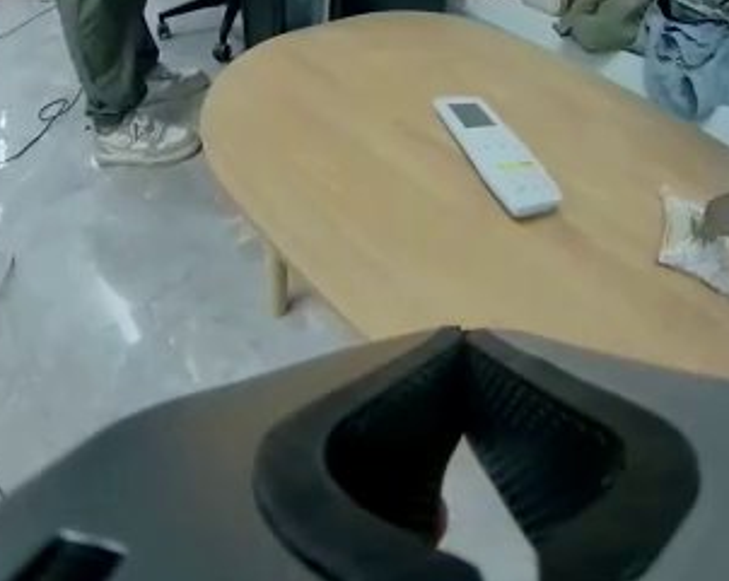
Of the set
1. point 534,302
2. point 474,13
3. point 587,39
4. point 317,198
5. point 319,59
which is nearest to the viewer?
point 534,302

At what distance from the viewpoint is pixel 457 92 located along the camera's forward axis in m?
0.338

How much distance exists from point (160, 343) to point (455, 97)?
0.633 meters

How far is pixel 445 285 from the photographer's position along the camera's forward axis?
0.230m

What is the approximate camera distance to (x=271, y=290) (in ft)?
2.050

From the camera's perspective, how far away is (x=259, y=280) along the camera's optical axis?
73.0 cm

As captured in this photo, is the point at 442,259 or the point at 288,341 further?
the point at 288,341

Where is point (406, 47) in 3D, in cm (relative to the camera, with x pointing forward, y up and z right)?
(38.6, 29.9, 4.0)

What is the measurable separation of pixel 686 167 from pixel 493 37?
1.101ft

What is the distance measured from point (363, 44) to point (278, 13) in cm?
11.4

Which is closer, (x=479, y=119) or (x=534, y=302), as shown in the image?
(x=534, y=302)

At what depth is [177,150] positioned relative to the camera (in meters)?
0.889

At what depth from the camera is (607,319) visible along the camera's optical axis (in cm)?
21.6

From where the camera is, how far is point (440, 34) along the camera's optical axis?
0.412 metres

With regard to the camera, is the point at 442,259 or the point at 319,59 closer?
the point at 442,259

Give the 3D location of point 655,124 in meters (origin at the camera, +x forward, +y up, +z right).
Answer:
(0.332, 0.189, 0.365)

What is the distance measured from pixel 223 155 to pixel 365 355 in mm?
236

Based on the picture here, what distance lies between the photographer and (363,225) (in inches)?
9.86

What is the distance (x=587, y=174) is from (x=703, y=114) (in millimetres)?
651

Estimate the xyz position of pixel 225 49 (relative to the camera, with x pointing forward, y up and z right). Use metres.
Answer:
(1.105, 0.787, -0.537)

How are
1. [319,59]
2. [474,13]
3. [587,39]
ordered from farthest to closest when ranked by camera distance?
[474,13] → [587,39] → [319,59]

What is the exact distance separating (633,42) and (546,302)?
831mm

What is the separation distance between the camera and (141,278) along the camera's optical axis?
2.369 feet
